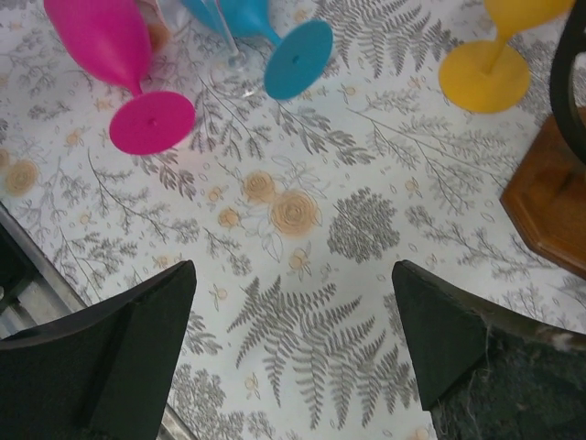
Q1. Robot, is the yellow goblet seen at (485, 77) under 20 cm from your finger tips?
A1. No

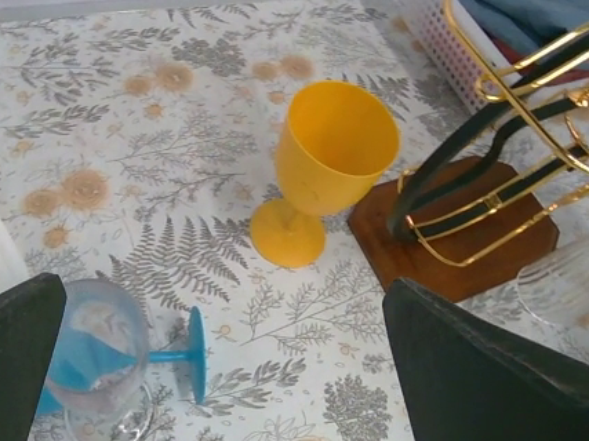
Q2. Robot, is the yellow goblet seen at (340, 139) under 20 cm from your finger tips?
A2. No

